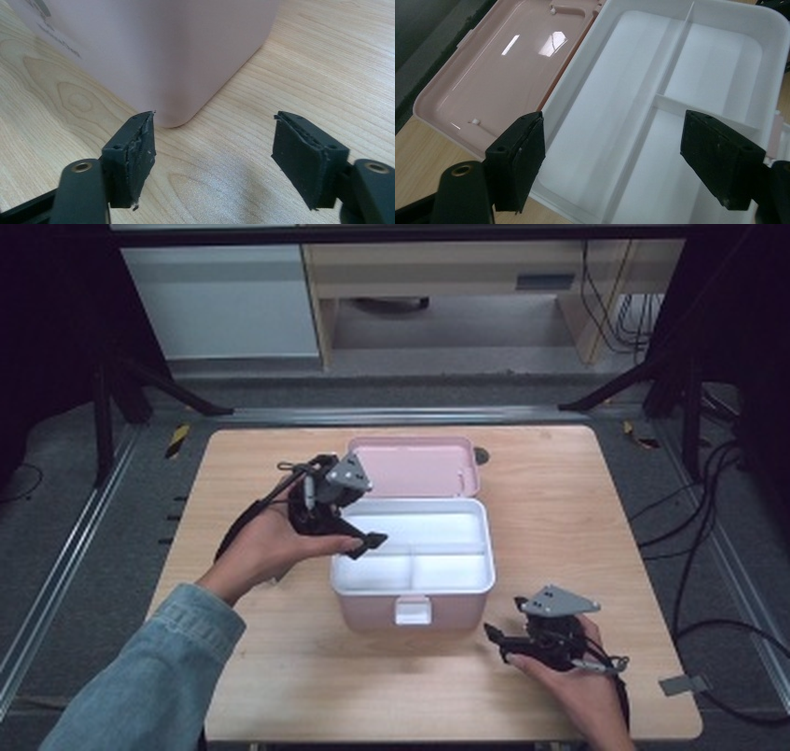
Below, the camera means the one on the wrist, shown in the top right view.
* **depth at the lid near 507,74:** 24.8cm
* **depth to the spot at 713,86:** 18.2cm
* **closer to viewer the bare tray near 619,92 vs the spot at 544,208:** the bare tray near 619,92
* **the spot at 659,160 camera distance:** 17.0cm
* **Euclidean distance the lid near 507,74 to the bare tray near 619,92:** 14.4cm
